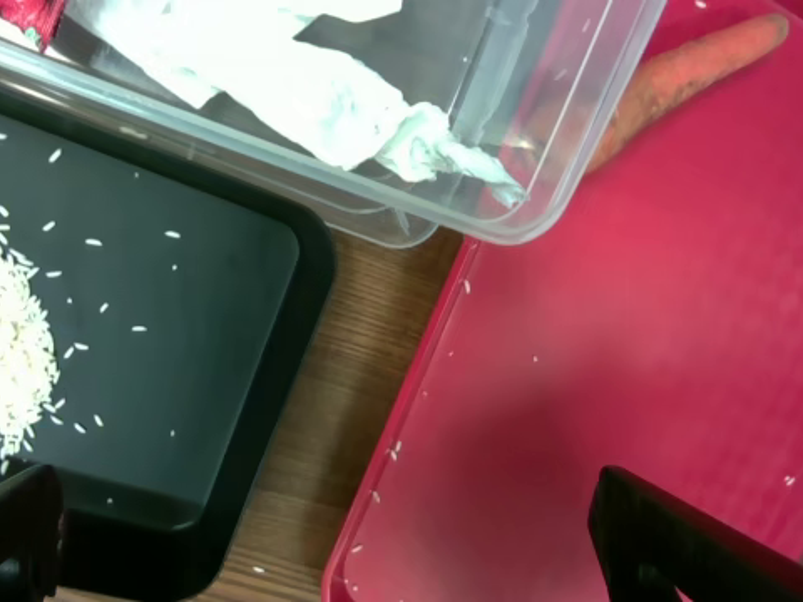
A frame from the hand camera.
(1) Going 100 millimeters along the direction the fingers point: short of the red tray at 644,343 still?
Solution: yep
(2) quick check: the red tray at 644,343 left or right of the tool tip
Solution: right
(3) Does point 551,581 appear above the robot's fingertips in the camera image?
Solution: nope
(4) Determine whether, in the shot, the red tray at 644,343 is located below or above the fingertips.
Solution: above
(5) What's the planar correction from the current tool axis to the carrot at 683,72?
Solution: right: 160 millimeters, then up: 59 millimeters
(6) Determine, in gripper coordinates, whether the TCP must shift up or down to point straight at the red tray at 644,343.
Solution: down
